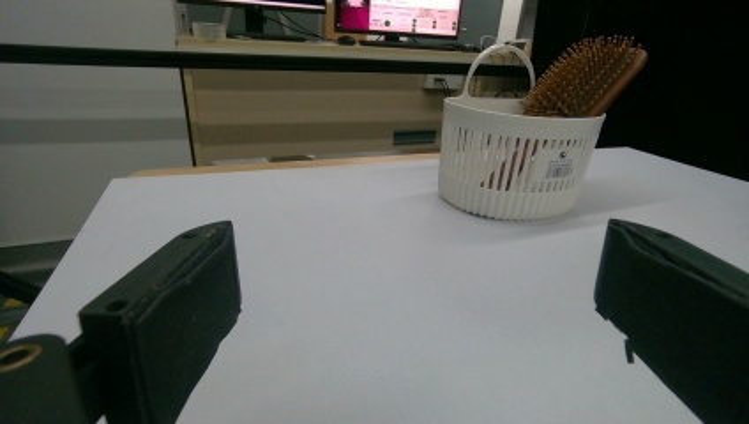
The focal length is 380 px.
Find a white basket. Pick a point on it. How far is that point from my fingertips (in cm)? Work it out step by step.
Where the fingertips would meet: at (407, 237), depth: about 11.4 cm
White basket: at (513, 154), depth: about 33.7 cm
Ahead = object depth - fingertip depth = 33.7 - 11.4 = 22.3 cm
Right of the fingertips: about 11.2 cm
Down from the fingertips: about -5.8 cm
Straight-line distance = sqrt(ahead^2 + right^2 + down^2) = sqrt(22.3^2 + 11.2^2 + (-5.8)^2) = 25.6 cm
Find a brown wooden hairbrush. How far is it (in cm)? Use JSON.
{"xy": [582, 83], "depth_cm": 38.7}
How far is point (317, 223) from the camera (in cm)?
34.3
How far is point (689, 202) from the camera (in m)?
0.447
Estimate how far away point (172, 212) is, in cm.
34.6
